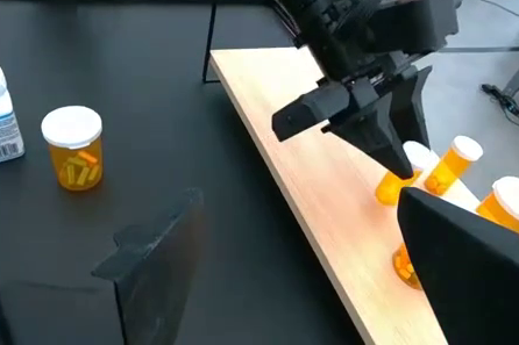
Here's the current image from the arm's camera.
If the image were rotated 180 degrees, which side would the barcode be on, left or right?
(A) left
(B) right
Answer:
(B)
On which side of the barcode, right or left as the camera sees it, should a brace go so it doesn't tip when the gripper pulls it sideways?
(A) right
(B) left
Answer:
(A)
